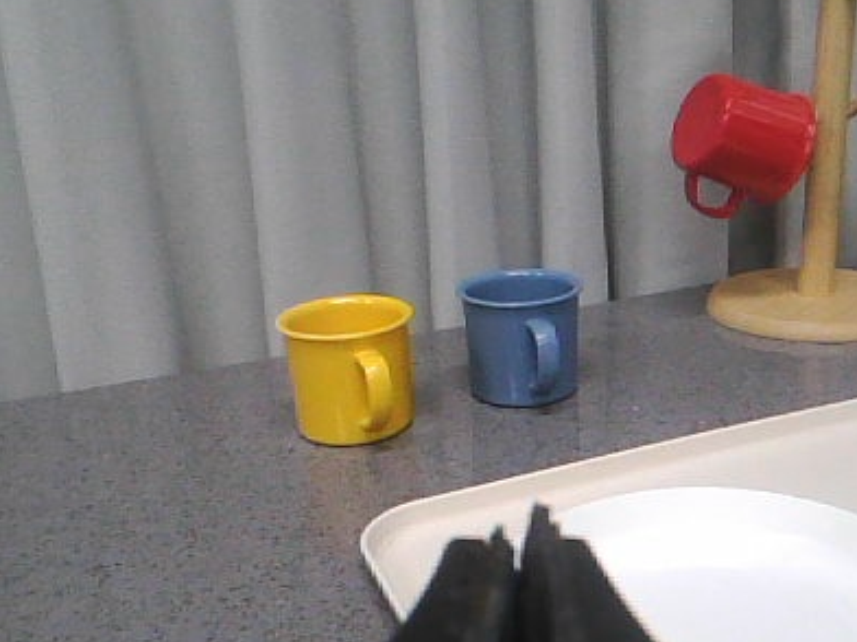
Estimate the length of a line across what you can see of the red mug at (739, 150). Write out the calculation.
Real size ≈ 9.4 cm
Opposite edges: (672, 133), (805, 168)
Apparent size = √((805 − 672)² + (168 − 133)²) = 138 px
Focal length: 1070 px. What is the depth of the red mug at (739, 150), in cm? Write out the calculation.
Distance from the camera = focal length × real size / apparent size = 1070 × 9.4 / 138 = 72.9 cm
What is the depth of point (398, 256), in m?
0.79
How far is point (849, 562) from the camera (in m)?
0.44
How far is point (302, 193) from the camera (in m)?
0.73
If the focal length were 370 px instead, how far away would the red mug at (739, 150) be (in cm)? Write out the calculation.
Distance from the camera = focal length × real size / apparent size = 370 × 9.4 / 138 = 25.2 cm
